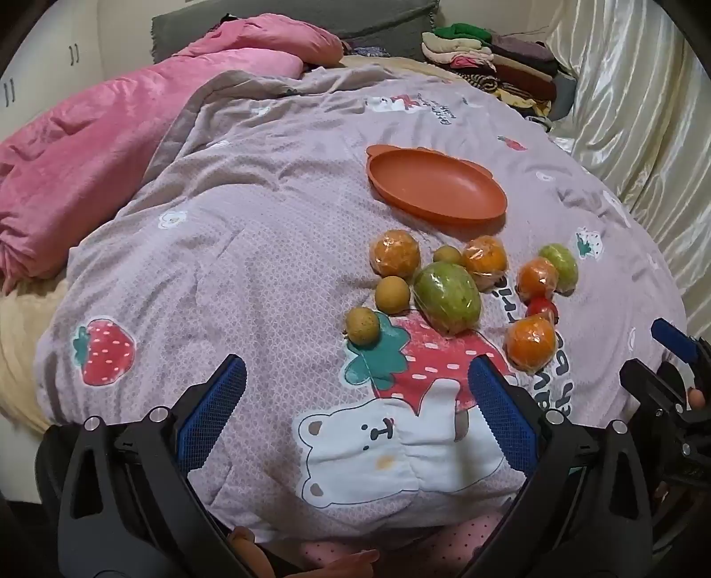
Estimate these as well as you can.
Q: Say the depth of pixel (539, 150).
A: 42.4 centimeters.
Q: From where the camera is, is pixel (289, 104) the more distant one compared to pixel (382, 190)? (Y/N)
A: Y.
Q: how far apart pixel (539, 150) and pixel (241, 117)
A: 57.1 centimeters.
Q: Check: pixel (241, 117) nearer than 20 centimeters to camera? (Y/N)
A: N.
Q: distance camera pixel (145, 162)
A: 25.4 centimeters.
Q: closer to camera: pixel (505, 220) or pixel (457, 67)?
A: Pixel (505, 220).
